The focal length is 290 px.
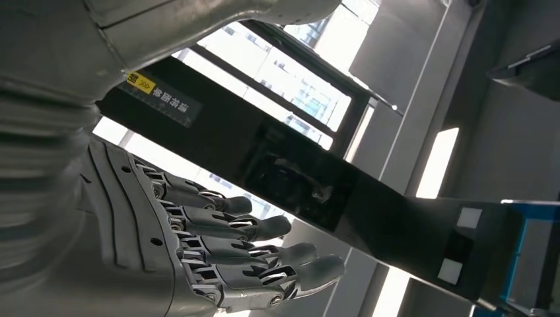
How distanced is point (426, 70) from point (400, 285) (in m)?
2.155

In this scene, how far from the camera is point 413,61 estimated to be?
2.791 meters

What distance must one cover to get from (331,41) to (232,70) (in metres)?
1.011

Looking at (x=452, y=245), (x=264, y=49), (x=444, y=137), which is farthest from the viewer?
(x=264, y=49)

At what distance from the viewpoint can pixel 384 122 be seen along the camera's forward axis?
2.613 metres

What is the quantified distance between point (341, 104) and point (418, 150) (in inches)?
32.51

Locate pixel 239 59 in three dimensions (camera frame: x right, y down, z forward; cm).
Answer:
(-35.1, -91.6, 254.3)

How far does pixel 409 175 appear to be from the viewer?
2.532 meters

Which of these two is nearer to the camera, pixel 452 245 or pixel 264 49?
pixel 452 245

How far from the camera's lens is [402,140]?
2.580 m

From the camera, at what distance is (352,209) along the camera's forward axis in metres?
0.551

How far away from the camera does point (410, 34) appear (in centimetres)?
283.8

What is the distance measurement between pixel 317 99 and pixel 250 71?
659 millimetres

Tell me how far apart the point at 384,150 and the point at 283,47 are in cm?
132.1

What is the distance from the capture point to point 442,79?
109.40 inches

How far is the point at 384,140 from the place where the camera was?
8.446 ft

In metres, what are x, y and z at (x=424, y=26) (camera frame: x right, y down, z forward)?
(1.496, -1.391, 2.883)

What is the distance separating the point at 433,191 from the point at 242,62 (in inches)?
72.85

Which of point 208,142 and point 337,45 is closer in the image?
point 208,142

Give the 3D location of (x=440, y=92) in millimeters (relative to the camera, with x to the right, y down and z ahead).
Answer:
(1571, -681, 2748)

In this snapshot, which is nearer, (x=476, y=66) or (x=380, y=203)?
(x=380, y=203)

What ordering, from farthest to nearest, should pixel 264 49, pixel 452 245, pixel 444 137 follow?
1. pixel 264 49
2. pixel 444 137
3. pixel 452 245

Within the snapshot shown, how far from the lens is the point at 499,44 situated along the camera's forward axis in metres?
2.770
